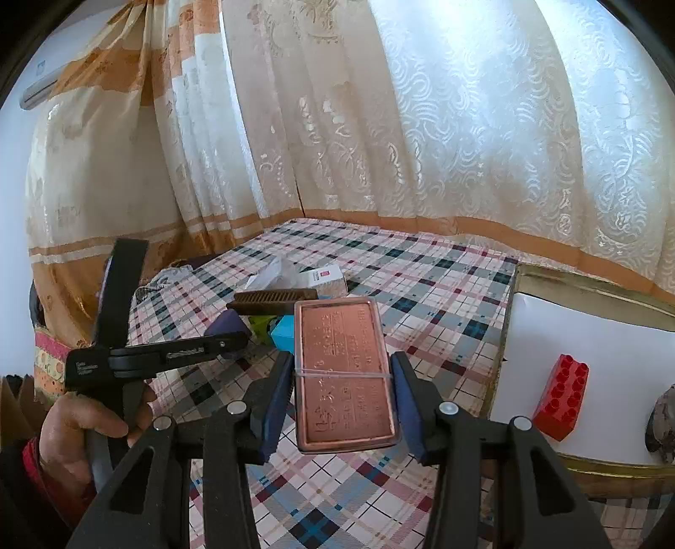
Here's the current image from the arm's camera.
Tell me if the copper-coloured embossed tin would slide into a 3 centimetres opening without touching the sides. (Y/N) N
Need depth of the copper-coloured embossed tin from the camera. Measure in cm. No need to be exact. Roughly 11 centimetres.
